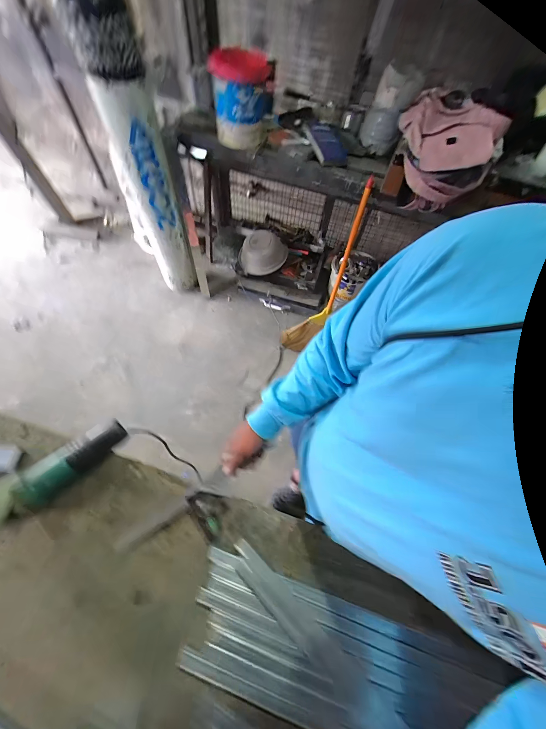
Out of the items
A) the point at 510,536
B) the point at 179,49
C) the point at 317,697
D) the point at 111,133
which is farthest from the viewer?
the point at 179,49

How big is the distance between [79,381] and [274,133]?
1.510 m

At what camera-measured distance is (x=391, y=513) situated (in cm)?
29.2

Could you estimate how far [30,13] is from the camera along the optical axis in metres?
1.379

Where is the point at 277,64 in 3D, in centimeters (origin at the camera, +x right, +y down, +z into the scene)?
(2.1, -133.5, 120.7)

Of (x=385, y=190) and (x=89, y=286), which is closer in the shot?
(x=385, y=190)

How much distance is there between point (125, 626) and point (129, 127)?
147.9 cm

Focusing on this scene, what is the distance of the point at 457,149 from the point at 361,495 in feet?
3.729

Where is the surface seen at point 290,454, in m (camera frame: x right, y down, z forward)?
(0.079, 0.412, 1.237)

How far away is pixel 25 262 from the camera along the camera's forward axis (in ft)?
5.654

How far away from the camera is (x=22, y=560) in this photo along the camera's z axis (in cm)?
49.5

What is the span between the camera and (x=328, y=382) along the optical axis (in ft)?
1.558

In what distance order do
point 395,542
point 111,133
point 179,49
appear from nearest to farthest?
point 395,542 < point 111,133 < point 179,49

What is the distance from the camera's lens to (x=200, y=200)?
1871mm

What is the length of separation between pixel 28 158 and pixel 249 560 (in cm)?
236.2

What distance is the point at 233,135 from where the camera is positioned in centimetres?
111.5

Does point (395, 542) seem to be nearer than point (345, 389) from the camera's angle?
Yes

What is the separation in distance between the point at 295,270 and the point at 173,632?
5.323 feet

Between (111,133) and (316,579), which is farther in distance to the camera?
(111,133)

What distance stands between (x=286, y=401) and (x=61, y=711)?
22.79 inches

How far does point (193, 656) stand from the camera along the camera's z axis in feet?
1.411

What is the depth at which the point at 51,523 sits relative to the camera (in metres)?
0.513

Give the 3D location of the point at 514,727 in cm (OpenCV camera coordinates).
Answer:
(25.4, 38.2, 28.5)
